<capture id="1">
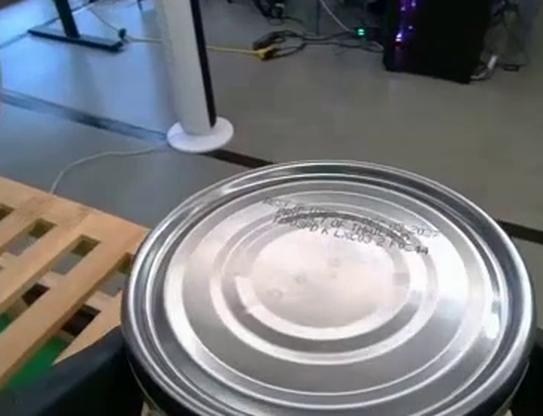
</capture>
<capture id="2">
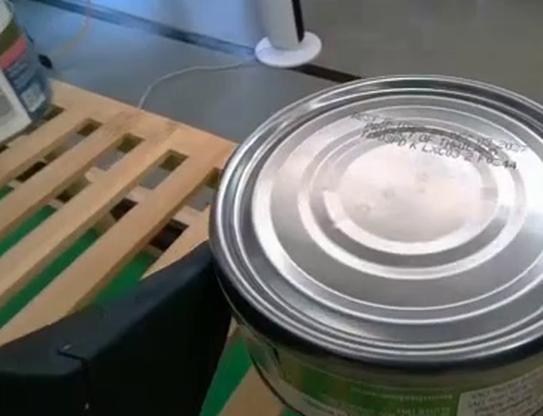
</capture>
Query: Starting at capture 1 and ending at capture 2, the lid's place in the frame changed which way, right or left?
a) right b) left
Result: a) right
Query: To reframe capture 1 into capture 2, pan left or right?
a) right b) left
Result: b) left
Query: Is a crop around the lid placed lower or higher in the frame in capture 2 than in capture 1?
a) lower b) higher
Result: b) higher
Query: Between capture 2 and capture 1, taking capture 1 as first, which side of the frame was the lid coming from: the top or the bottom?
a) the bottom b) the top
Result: a) the bottom
